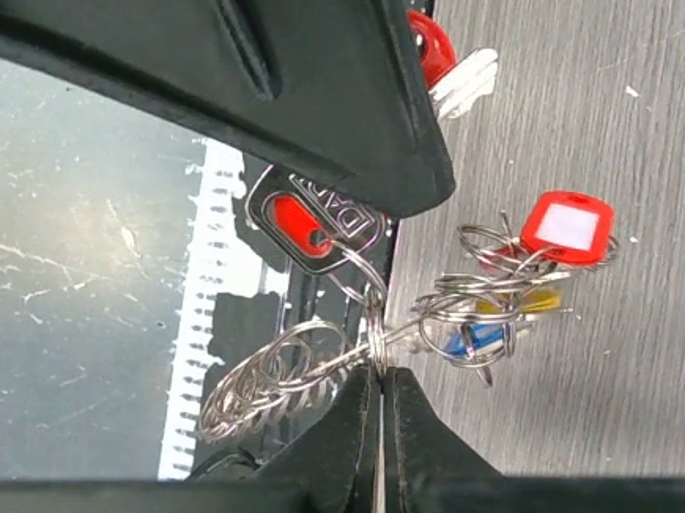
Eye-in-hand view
Work out how far the point at x=281, y=260 is from the camera's viewpoint. No need to be exact.
38 cm
Tell me the distance from the camera to the point at x=366, y=76. No need to be exact.
10 cm
What is the depth value of the point at x=580, y=324? No need to be exact.
32 cm
